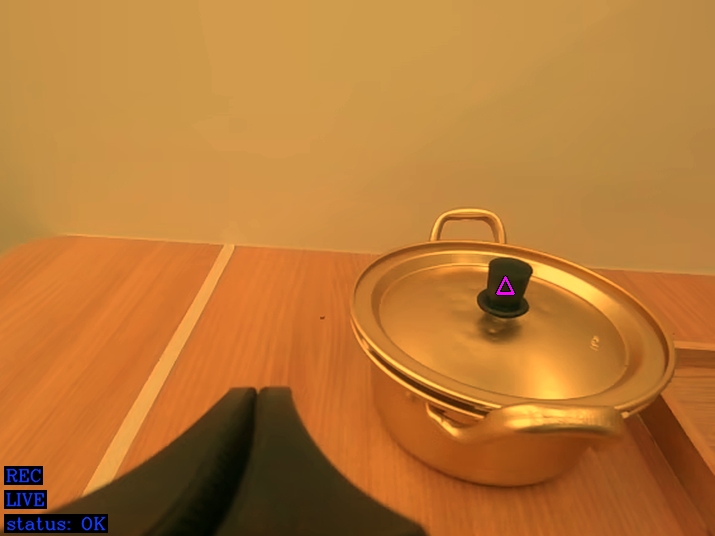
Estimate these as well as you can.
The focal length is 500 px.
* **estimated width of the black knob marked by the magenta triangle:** 2.0 cm.
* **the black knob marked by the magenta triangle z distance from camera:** 26.5 cm.
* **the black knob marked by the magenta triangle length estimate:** 3.4 cm.
